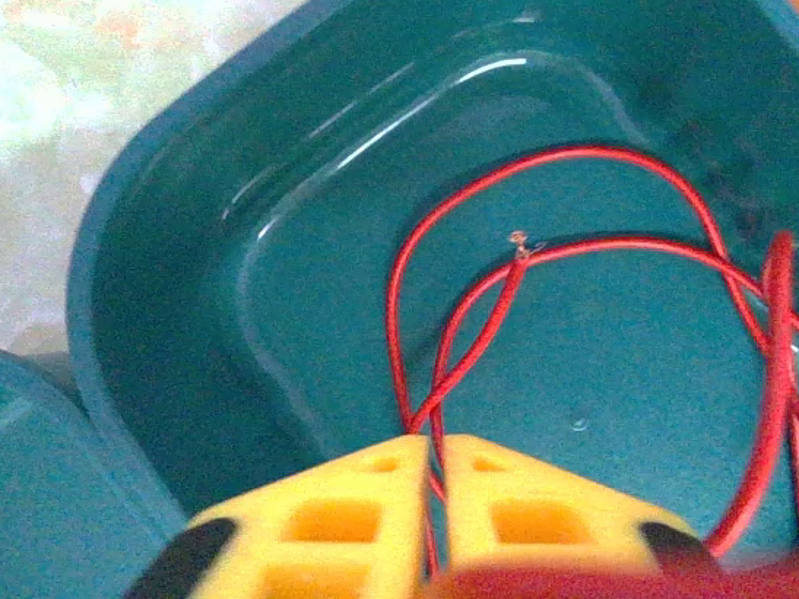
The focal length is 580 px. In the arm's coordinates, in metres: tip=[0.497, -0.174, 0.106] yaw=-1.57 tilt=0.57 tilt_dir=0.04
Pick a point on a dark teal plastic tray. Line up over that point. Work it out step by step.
Dark teal plastic tray: at (525, 25)
Spot straight below the gripper: (443, 361)
Offset right in the picture ≈ 0.021 m
Offset up in the picture ≈ 0.095 m
Picture right, in the arm's axes = (cos(yaw), sin(yaw)) = (cos(-1.57), sin(-1.57)) = (0.001, -1.000)
Picture up, in the arm's axes = (-sin(yaw), cos(yaw)) = (1.000, 0.001)
Move = offset right × picture right + offset up × picture up = 0.021 × (0.001, -1.000) + 0.095 × (1.000, 0.001) = (0.095, -0.021) m
Target = tip + move = (0.497, -0.174) + (0.095, -0.021) = (0.592, -0.195) m
Length of the move = √(0.095² + (-0.021)²) = 0.097 m
Already lined up (within 0.02 m)? 0.097 ≥ 0.02, so no
